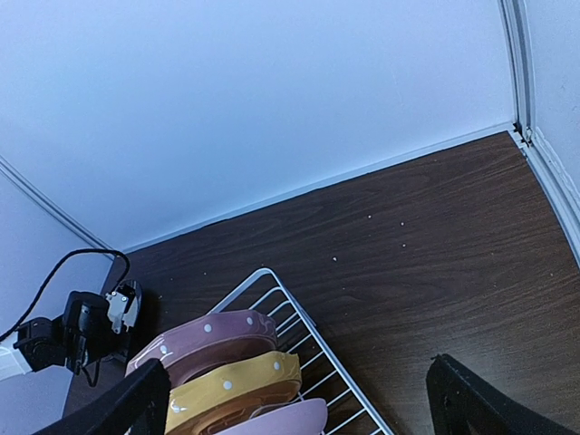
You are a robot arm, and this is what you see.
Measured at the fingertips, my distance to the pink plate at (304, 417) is 0.154 m.
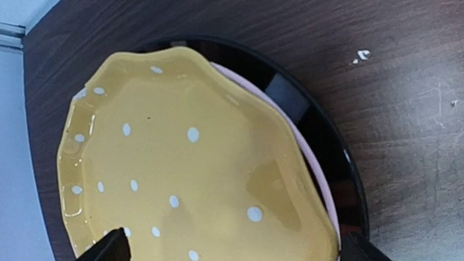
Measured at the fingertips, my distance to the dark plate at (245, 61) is 0.089 m.
